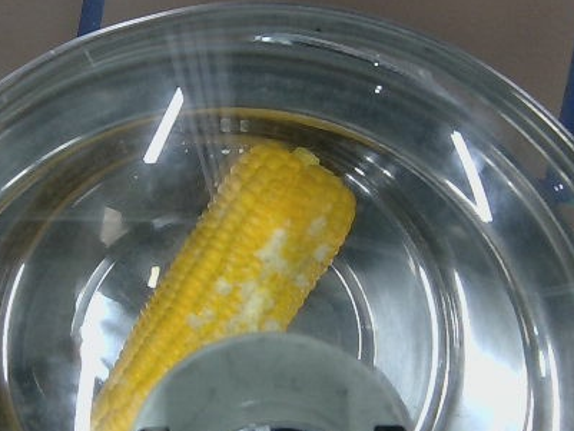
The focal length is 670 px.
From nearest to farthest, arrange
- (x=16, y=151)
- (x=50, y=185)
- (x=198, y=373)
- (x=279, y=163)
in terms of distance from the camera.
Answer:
(x=198, y=373) < (x=16, y=151) < (x=50, y=185) < (x=279, y=163)

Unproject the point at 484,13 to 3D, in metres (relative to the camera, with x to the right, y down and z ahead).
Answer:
(0.096, -0.099, 0.339)

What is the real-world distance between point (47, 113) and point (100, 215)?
0.264 ft

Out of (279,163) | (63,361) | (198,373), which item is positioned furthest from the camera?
(63,361)

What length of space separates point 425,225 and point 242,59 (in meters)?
0.10

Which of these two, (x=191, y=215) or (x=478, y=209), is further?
(x=191, y=215)

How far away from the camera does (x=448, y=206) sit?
230 millimetres

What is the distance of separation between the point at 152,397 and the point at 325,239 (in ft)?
0.32

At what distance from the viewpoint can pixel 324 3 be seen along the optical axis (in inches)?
12.92

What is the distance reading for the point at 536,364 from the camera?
9.13 inches

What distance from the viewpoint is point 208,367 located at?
16.5cm

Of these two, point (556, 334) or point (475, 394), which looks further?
point (475, 394)

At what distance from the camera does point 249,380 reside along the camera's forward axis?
162 millimetres

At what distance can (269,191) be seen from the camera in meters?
0.24

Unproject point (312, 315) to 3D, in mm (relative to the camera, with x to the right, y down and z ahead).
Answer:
(11, 45, 304)

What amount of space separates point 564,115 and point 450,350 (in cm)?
14.2

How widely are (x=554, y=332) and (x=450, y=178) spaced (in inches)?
2.42

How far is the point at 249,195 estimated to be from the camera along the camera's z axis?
241 millimetres

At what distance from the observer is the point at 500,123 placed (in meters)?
0.21

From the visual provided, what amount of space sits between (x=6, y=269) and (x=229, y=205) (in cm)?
8.6

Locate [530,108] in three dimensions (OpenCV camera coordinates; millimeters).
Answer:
(72, -32, 208)

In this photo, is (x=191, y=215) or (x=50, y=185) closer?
(x=50, y=185)

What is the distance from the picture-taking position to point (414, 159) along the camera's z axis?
0.22 meters
